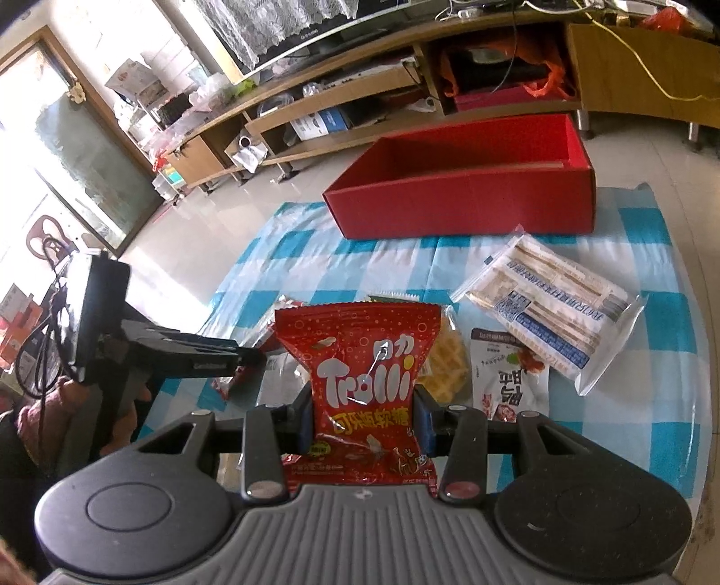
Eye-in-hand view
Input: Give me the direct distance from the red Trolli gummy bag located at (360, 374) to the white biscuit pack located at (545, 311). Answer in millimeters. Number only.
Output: 174
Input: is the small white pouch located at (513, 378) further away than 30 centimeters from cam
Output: No.
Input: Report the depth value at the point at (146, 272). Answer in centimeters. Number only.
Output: 159.8
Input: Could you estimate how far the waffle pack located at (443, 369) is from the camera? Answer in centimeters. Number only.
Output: 23.1
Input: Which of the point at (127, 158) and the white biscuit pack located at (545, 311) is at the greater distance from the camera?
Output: point at (127, 158)
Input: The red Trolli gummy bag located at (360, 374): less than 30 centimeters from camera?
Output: Yes.
